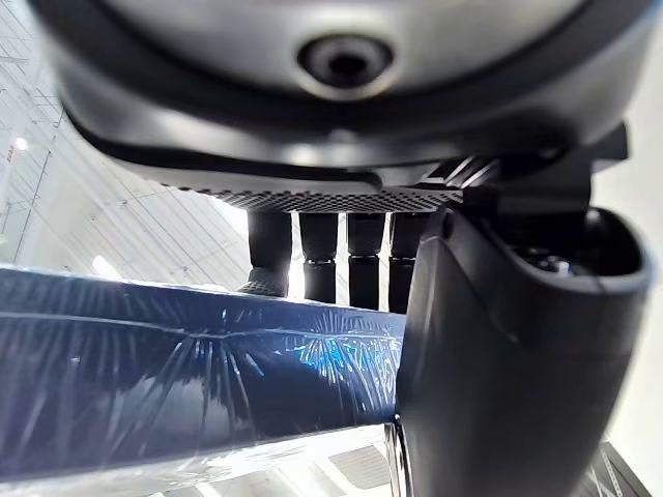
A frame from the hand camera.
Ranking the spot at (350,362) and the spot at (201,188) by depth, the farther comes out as the spot at (350,362).
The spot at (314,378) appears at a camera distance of 3.1 inches.
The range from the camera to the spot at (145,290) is 2.6 inches.
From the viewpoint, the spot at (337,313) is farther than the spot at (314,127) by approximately 2.1 inches.
